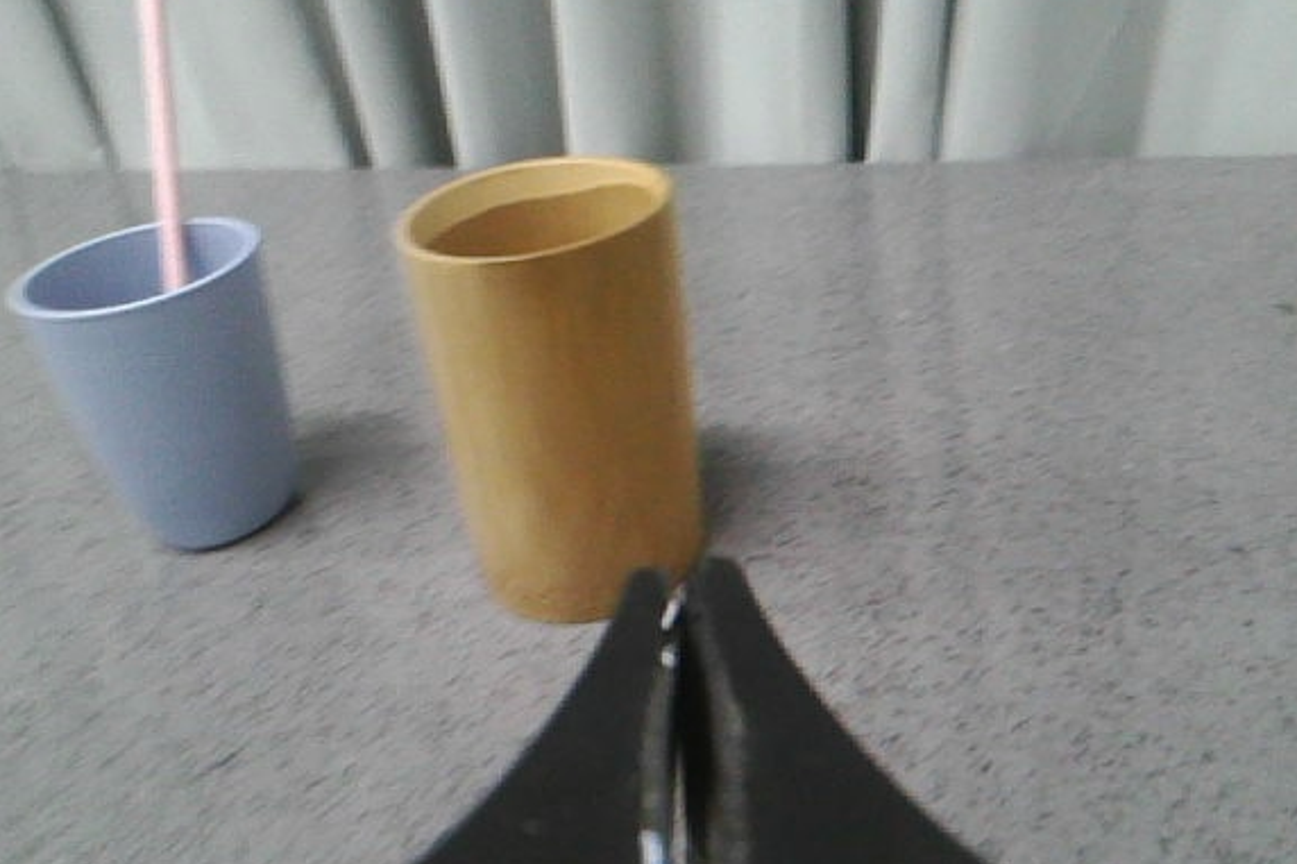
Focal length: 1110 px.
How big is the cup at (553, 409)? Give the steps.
Real span ~ 14.7 cm
Opposite edges: (529, 161), (574, 619)
Span in the image = sqrt((574 - 529)**2 + (619 - 161)**2) = 460 px
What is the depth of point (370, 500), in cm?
43.0
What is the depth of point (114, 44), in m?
0.803
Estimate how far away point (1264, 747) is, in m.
0.291
